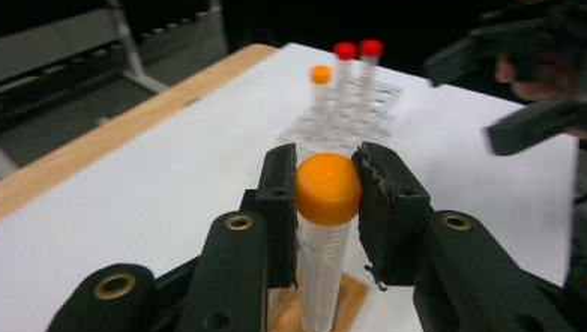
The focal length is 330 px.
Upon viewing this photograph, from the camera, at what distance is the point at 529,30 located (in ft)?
0.70

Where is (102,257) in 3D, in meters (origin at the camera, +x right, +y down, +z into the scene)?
(-0.183, 0.088, 0.314)

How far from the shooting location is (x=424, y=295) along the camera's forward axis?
0.07 meters

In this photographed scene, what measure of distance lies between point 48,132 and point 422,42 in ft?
5.26

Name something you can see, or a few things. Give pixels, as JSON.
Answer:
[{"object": "orange-capped tube", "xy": [328, 244]}]

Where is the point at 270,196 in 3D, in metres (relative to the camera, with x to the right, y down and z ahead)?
(-0.005, 0.007, 0.073)

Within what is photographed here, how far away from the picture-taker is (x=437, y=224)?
0.215 feet

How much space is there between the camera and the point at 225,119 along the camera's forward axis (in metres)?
0.48

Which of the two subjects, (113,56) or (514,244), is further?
(113,56)

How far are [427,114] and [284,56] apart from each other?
0.29 metres

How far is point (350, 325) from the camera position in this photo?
0.824 ft

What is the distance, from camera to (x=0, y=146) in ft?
4.66

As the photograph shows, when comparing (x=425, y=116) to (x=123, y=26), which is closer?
(x=425, y=116)

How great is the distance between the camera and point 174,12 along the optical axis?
7.502 feet

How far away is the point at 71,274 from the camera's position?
0.30 metres

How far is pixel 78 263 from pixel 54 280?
0.071ft

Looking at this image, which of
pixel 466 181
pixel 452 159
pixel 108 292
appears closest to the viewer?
pixel 108 292

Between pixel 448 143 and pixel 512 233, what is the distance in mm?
143
